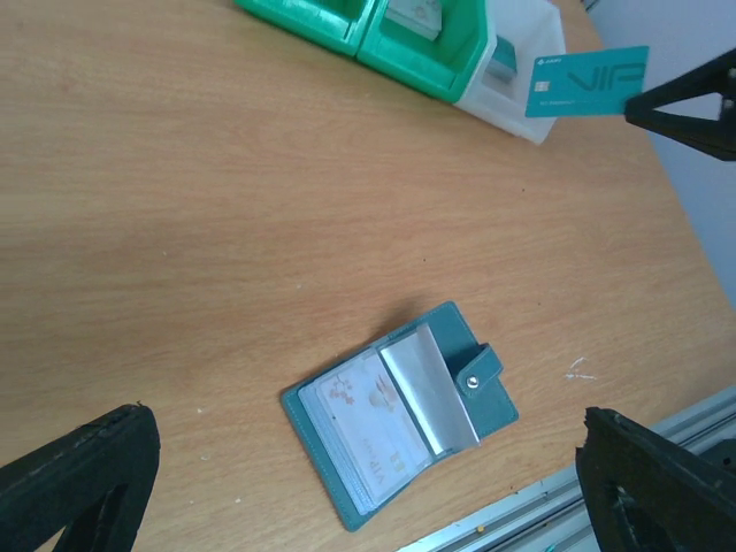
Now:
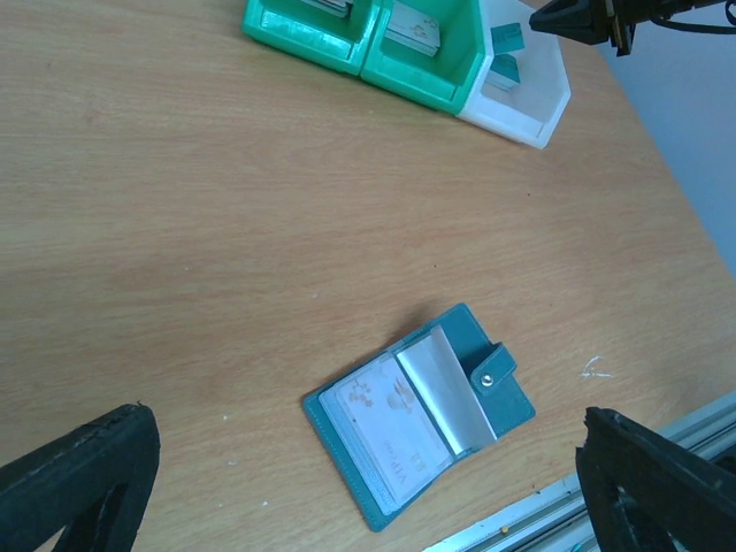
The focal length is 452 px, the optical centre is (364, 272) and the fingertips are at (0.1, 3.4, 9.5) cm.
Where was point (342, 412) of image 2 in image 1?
[321, 408]
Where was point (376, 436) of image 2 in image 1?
[356, 434]
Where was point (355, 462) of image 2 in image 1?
[333, 461]
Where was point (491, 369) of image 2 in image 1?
[477, 371]
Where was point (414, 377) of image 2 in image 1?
[398, 375]
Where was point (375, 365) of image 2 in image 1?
[358, 361]
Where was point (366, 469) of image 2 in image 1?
[343, 468]
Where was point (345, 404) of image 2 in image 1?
[325, 400]
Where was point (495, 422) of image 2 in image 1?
[477, 424]
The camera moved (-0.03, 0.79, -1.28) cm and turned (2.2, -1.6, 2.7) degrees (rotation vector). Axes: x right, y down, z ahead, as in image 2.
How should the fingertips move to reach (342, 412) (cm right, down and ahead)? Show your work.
Same point in image 1: (321, 408)
Lens distortion: small, but the point shifts too little to triangulate reliably
Depth ≈ 32.0 cm
Right of the camera = (x − centre x) × depth / focal length = (342 − 364) × 32.0 / 452 = -1.6 cm
Down from the camera = (y − centre y) × depth / focal length = (412 − 272) × 32.0 / 452 = 9.9 cm
Offset = (right, down, depth) − fingertips = (-1.6, 9.9, 32.0) − (0.1, 3.4, 9.5) = (-1.7, 6.5, 22.5) cm
Between the fingers? no
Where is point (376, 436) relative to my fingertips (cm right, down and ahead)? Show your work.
Same point in image 1: (356, 434)
Lens distortion: small
Corrected for the turn = (356, 434) rotated by (-2.2, 1.6, -2.7) degrees = (377, 454)
Shift in y = 454 − 436 = 18 px
Pixels from centre = 454 − 272 = 182 px
Depth = (focal length × move down − pixels from centre × move ahead) / shift = (452 × 0.79 − 182 × (-1.28)) / 18 = (357.08 − (-232.96)) / 18 = 590.04 / 18 = 32.8 cm
Right of the camera = (x − centre x) × depth / focal length = (376 − 364) × 32.8 / 452 = 0.9 cm
Down from the camera = (y − centre y) × depth / focal length = (436 − 272) × 32.8 / 452 = 11.9 cm
Offset = (right, down, depth) − fingertips = (0.9, 11.9, 32.8) − (0.1, 3.4, 9.5) = (0.8, 8.5, 23.3) cm
Between the fingers? no
